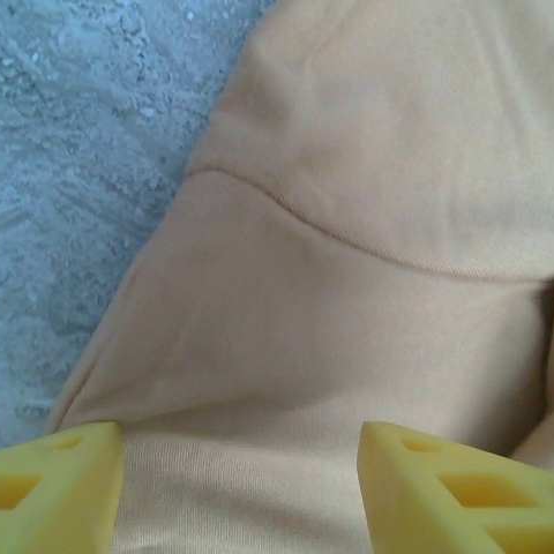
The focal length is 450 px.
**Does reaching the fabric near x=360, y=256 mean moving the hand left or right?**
right

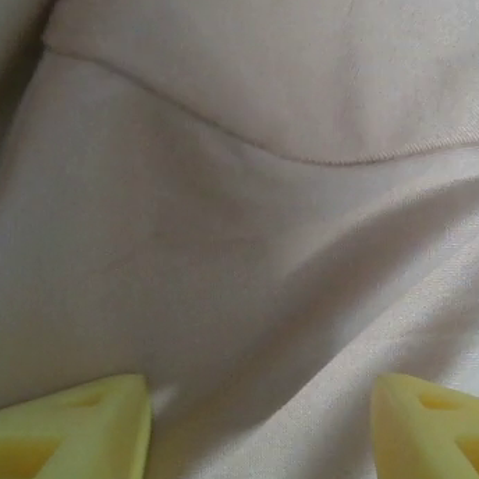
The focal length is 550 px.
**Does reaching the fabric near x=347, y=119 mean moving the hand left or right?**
right

